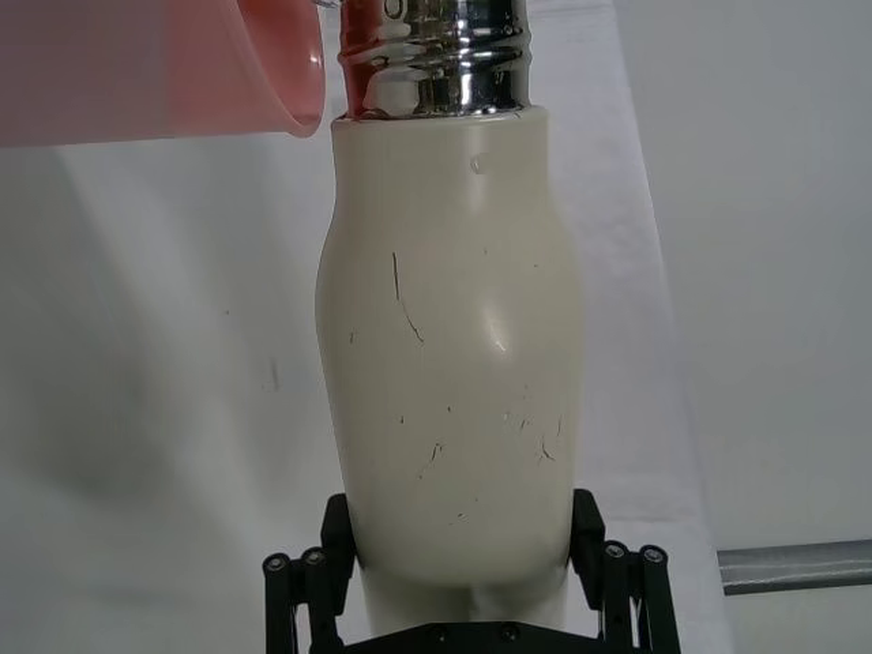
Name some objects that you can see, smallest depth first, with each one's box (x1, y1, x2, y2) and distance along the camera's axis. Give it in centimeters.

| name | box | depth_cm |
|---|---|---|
| pink plastic cup | [0, 0, 324, 146] | 9.8 |
| white cloth | [0, 0, 732, 654] | 19.5 |
| grey metal rod | [718, 540, 872, 595] | 66.2 |

